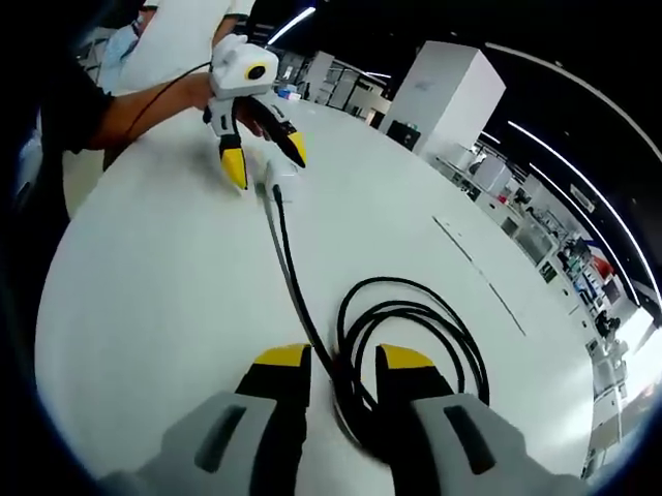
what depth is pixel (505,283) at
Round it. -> Around 35 centimetres.
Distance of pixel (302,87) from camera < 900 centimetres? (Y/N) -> Y.
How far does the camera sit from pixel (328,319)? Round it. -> Around 16 centimetres.
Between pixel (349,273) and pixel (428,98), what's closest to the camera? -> Pixel (349,273).
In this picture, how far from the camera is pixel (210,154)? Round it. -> Around 27 centimetres.
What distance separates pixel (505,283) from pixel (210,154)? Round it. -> Around 58 centimetres.
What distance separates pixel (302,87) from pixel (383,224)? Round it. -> Around 615 centimetres.
